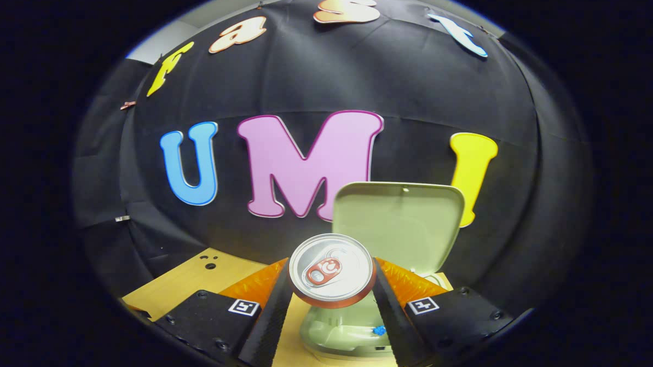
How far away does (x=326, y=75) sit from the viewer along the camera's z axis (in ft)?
1.065

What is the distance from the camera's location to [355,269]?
0.092 metres

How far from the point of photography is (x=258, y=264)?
0.649m

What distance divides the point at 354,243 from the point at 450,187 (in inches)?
6.58

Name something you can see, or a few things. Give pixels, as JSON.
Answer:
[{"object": "open bin", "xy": [357, 324]}]

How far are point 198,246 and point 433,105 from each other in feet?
3.782

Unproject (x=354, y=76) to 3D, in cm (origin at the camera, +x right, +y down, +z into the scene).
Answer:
(6.1, -26.5, 31.5)

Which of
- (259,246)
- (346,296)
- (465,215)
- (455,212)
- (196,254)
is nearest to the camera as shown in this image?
(346,296)

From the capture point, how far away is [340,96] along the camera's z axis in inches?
13.17

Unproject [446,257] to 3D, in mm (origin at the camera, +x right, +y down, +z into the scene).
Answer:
(192, 134, 209)

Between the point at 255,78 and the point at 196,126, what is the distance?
9.43 inches

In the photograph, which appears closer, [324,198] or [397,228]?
[397,228]

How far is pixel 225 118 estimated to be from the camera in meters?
0.387

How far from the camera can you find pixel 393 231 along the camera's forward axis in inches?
8.71

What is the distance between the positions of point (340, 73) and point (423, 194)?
33.2cm

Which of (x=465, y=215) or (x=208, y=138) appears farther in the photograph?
(x=208, y=138)

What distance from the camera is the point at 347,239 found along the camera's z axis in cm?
10.6

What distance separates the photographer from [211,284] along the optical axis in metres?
0.461
